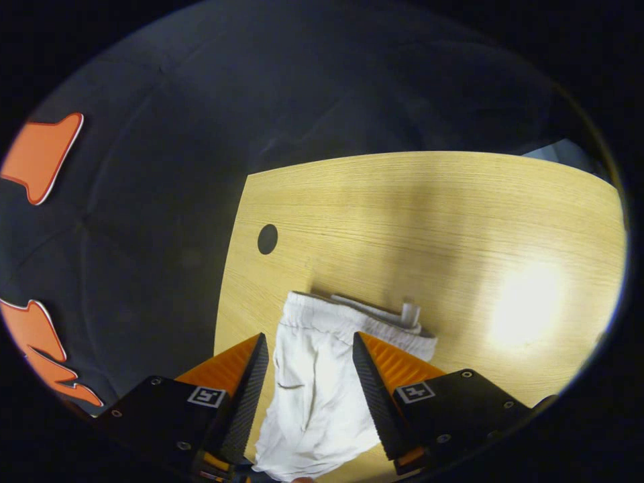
The distance between the lens and the trousers at <315, 382> is 21.7 cm.
The image puts the spot at pixel <243, 202> at a depth of 45.1 cm.
Along the camera's viewing axis, the waist at <355, 318> is 20.0 cm out.
From the viewpoint of this photo, the spot at pixel <343, 299> is 22.8 cm away.
The spot at pixel <189, 103> has a depth from the camera of 23.3 cm.
As far as I can tell, the spot at pixel <270, 147> is 42.7 cm from the camera.
The range from the camera to the spot at pixel <244, 134> is 35.7 cm.
